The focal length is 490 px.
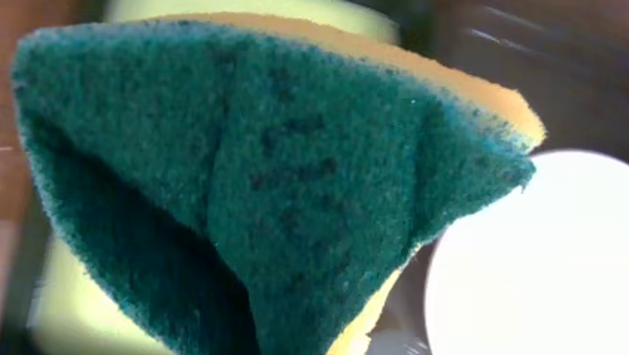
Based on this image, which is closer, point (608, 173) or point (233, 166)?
point (233, 166)

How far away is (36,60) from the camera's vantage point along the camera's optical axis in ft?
0.214

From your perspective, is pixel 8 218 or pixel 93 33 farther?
pixel 8 218

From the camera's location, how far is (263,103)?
0.222 ft

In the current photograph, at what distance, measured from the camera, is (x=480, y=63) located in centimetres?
32.7

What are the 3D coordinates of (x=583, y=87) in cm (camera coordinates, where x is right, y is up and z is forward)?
(18.2, 6.1, 34.2)

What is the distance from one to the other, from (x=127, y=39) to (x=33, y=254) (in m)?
0.254

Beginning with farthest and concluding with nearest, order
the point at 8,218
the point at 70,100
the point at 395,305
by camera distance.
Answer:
the point at 395,305 > the point at 8,218 > the point at 70,100

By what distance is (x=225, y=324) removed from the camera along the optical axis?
7.6 cm

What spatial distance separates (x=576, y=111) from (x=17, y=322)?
382 millimetres

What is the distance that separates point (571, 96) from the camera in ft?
1.118

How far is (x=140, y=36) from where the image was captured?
6.7 centimetres

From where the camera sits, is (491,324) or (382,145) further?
(491,324)

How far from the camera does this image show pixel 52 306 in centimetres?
27.7

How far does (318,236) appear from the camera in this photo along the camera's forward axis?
0.071m

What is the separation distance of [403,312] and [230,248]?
271 millimetres

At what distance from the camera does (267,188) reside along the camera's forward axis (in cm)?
7.0

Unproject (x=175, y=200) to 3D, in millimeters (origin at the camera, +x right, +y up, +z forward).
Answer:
(-21, -3, 71)

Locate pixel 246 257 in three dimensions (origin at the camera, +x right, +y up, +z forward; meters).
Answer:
(-0.010, -0.012, 0.072)

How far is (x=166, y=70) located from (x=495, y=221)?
30.3 cm

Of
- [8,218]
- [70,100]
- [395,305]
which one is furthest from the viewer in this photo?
[395,305]

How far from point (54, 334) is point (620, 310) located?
1.246 ft
